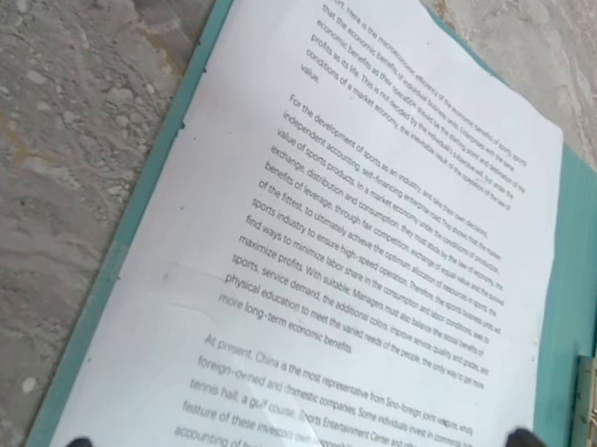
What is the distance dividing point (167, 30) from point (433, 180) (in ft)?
0.420

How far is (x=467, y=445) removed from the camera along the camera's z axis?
222 millimetres

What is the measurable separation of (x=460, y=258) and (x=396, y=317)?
0.153 feet

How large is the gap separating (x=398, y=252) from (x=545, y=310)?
0.112 metres

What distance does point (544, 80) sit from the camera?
27.7 centimetres

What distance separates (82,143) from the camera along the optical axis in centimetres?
13.7

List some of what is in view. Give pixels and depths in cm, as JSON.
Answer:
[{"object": "English-text file", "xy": [370, 226], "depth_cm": 19.5}]

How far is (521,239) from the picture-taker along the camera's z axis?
0.252m

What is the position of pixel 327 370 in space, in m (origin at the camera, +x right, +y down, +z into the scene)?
(0.011, 0.049, 0.180)

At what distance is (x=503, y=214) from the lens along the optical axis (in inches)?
9.62

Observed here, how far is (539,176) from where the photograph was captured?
26.5 cm

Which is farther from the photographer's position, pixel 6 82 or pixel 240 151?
pixel 240 151

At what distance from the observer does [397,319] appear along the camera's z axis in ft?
0.661

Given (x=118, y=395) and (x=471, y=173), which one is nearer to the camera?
(x=118, y=395)

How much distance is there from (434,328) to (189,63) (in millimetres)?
143

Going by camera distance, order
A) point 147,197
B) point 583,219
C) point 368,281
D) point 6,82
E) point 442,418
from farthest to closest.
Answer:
point 583,219 > point 442,418 > point 368,281 > point 147,197 > point 6,82

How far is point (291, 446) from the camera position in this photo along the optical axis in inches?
6.73

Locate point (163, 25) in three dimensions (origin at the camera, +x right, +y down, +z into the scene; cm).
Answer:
(-4.3, -6.0, 15.1)
